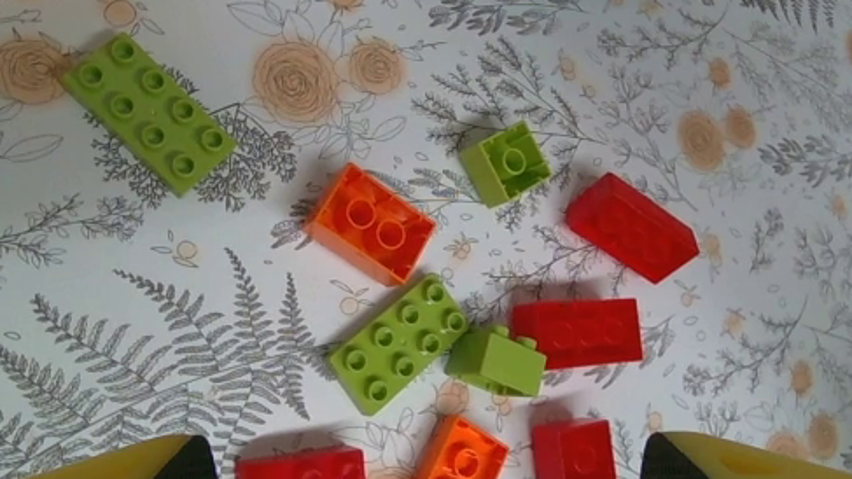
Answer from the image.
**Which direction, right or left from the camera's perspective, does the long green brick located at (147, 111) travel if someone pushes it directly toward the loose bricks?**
right

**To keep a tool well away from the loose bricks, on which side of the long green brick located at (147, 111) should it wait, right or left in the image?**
left

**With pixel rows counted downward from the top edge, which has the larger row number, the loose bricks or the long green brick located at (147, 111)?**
the loose bricks

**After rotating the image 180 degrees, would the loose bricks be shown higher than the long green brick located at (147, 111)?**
yes

